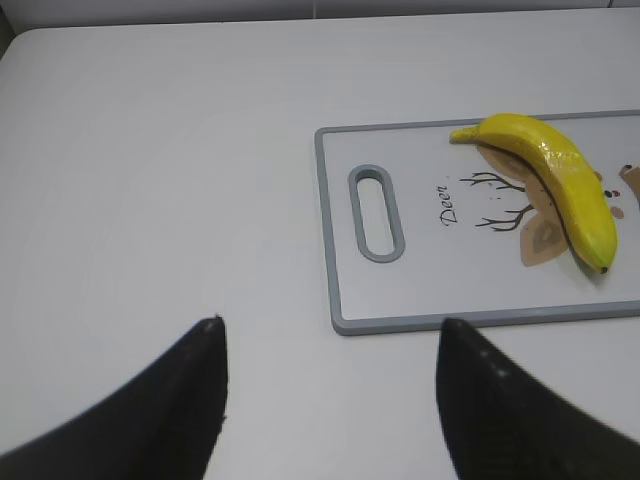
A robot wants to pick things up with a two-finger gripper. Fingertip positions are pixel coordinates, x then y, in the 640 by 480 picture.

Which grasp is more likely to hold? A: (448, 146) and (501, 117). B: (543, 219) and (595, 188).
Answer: B

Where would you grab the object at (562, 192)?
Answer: [[526, 197], [609, 194]]

